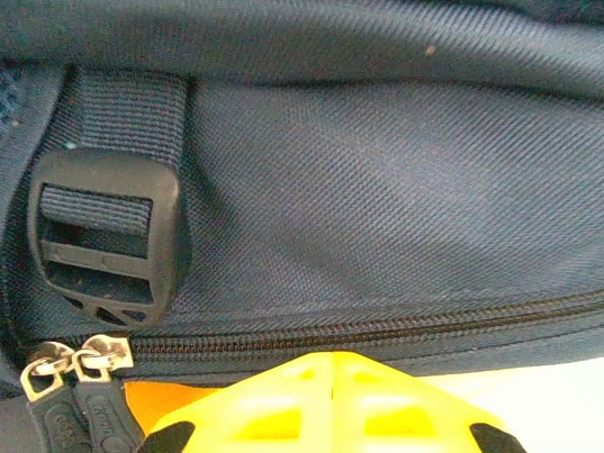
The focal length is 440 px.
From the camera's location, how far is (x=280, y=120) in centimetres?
11.3

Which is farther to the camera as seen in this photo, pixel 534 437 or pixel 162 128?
pixel 534 437

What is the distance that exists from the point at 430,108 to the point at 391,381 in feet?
0.231

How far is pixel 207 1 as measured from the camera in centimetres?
9.6

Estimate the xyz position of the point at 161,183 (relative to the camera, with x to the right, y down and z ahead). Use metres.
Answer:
(-0.033, -0.010, 0.105)

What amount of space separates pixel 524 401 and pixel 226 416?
141mm

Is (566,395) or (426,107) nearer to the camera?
(426,107)

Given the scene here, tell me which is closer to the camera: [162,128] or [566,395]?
[162,128]

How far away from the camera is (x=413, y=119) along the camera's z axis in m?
0.112

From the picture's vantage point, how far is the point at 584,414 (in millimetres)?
160

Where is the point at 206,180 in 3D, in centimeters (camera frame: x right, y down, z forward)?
(-2.5, -1.2, 11.8)

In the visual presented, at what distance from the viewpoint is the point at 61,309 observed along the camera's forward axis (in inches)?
5.04

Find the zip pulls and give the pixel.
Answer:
[72,376]

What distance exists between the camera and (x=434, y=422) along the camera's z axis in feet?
0.215

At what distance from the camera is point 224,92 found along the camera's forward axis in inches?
4.43

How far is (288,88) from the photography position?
0.113 m

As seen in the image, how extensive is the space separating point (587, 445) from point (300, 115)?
0.513 feet

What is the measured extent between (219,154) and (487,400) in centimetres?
13.3
